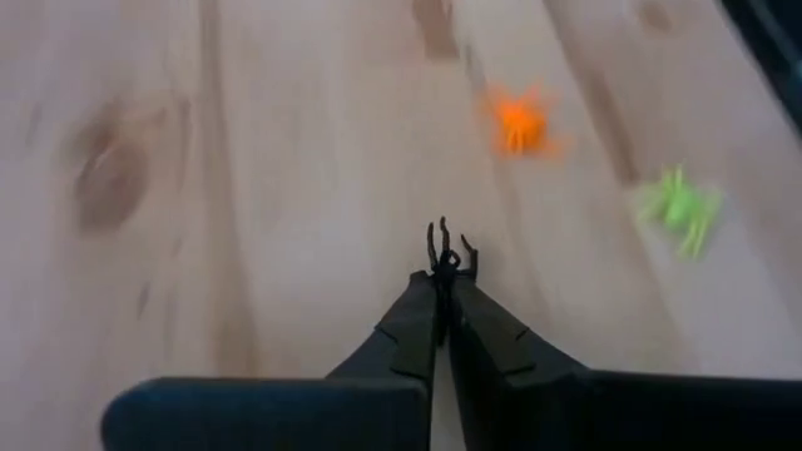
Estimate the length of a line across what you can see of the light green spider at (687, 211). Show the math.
Actual size ≈ 2.2 cm
Edge pixels: (654, 183), (710, 230)
Size in pixels = √((710 - 654)² + (230 - 183)²) = 73 px
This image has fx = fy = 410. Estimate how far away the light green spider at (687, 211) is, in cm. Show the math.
Distance from the camera = focal length × actual size / size in pixels = 410 × 2.2 / 73 = 12.4 cm
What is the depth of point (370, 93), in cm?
12.0
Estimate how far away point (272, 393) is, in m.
0.03
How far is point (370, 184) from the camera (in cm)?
11.1
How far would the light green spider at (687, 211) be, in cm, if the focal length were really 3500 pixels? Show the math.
Distance from the camera = focal length × actual size / size in pixels = 3500 × 2.2 / 73 = 105.5 cm
